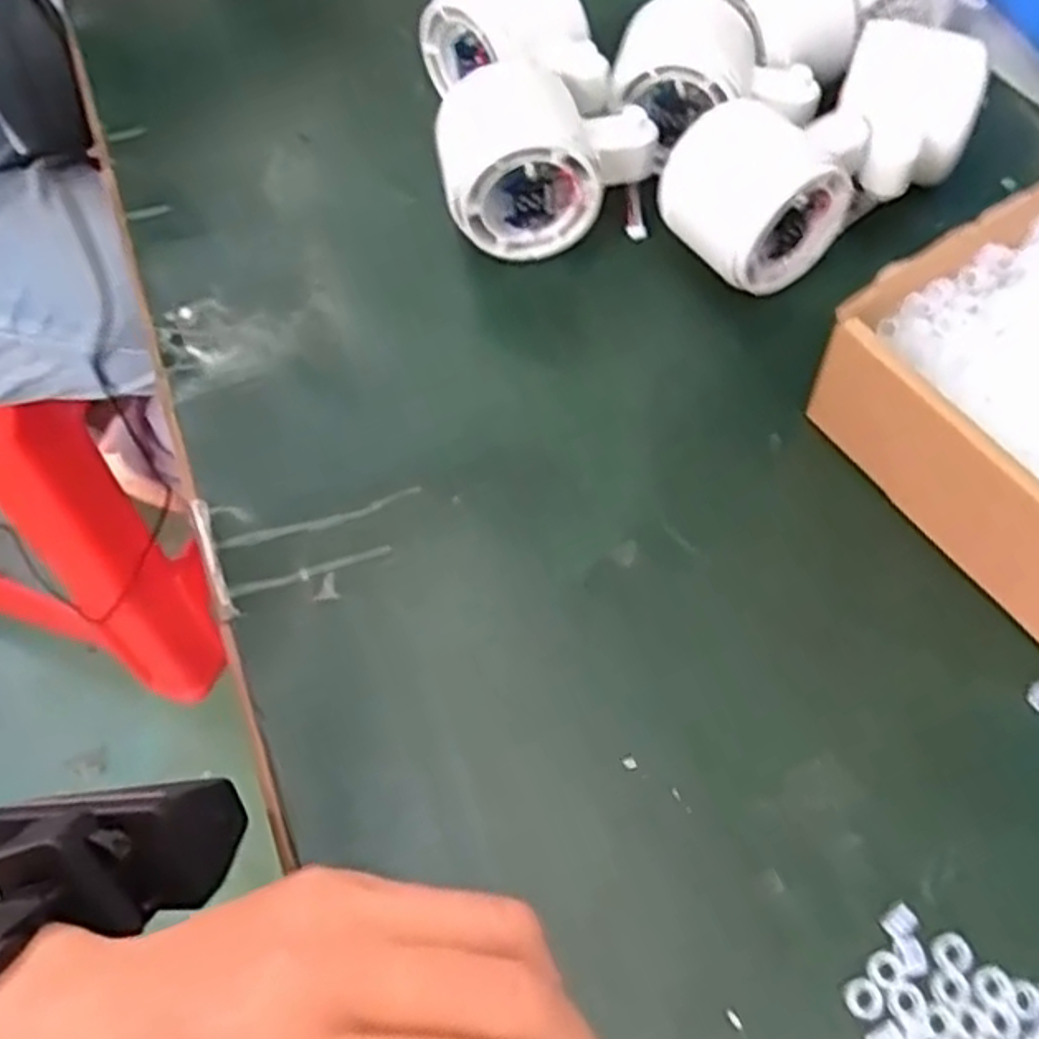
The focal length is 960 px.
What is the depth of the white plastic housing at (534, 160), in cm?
38.6
